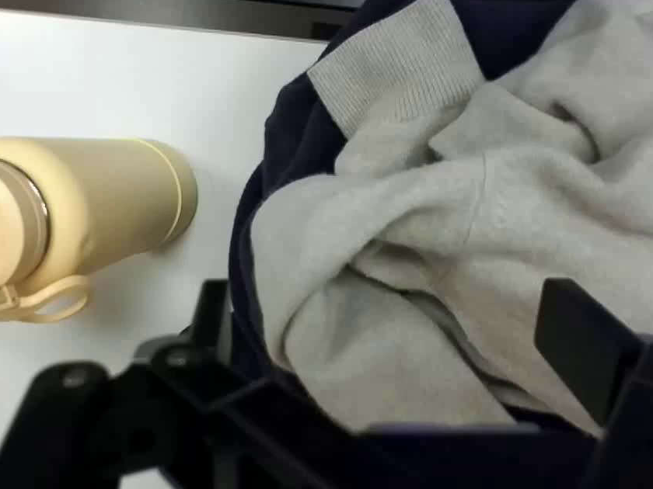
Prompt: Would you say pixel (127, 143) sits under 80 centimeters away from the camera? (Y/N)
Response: Y.

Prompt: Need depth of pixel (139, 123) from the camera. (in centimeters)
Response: Around 40.9 centimeters.

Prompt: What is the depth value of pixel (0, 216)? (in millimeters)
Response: Around 247 millimeters.

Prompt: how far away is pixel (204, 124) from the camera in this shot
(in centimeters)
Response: Around 40.5 centimeters.

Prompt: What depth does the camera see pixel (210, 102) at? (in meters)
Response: Around 0.401 meters.

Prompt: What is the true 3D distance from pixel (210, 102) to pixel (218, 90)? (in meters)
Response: Around 0.010 meters.

